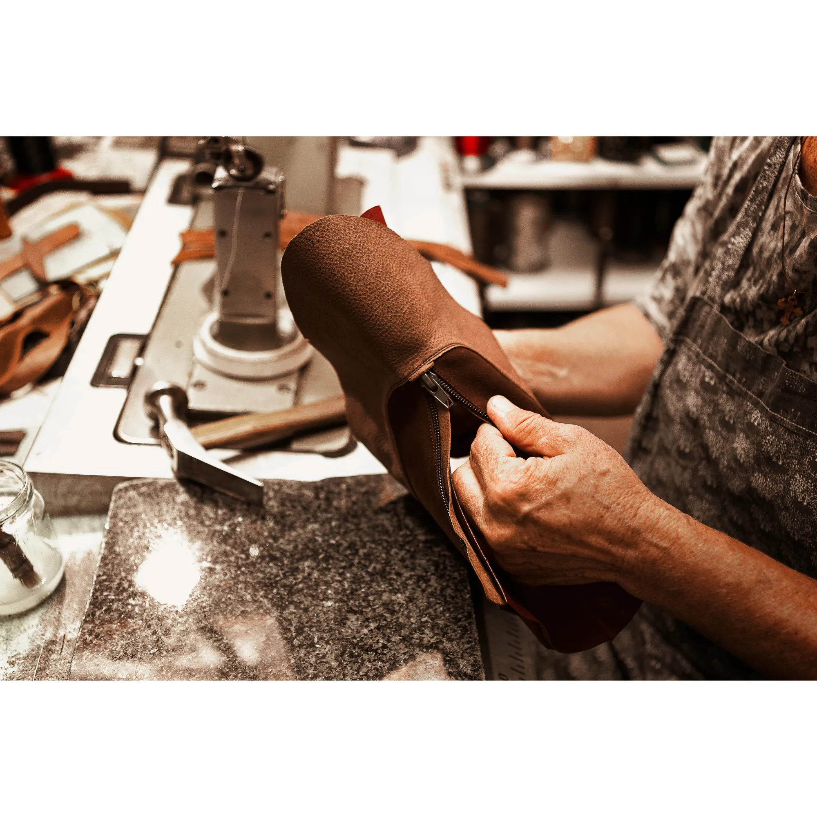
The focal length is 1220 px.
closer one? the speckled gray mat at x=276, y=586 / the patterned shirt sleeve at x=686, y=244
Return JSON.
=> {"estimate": "speckled gray mat"}
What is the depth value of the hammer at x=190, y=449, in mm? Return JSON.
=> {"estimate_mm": 896}
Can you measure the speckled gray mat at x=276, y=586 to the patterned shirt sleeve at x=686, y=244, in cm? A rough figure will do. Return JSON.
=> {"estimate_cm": 46}
